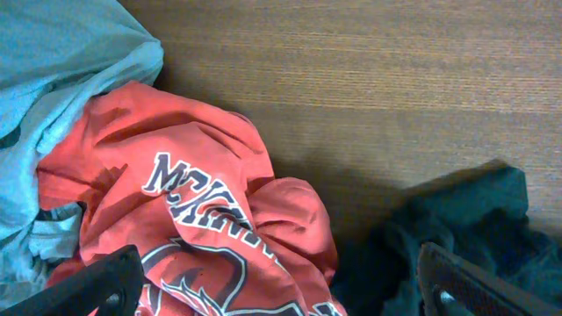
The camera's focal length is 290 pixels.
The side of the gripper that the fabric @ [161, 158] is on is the left.
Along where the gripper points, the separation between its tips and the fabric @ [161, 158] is 107 mm.
